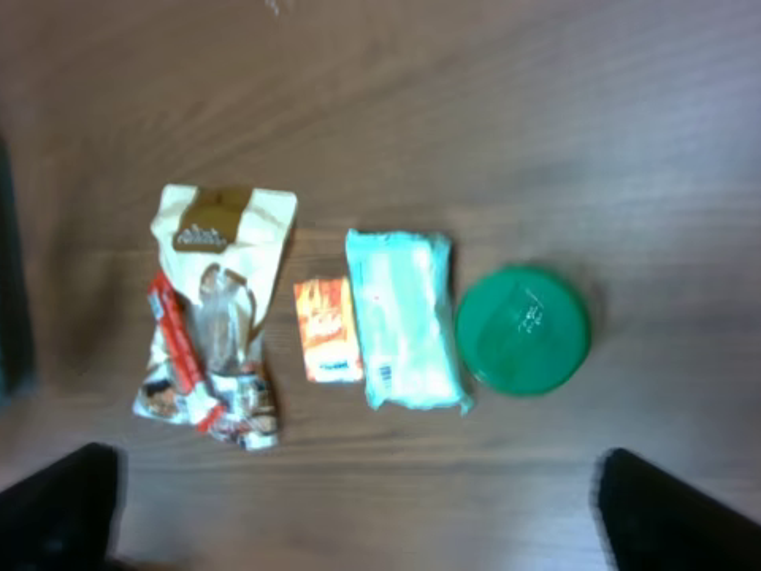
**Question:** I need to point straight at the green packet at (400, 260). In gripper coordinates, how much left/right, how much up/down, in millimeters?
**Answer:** 24 right; 56 down

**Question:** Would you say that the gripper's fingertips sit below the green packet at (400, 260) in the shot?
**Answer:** yes

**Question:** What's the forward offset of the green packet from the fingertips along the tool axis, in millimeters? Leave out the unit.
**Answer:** 242

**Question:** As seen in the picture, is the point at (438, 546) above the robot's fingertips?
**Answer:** no

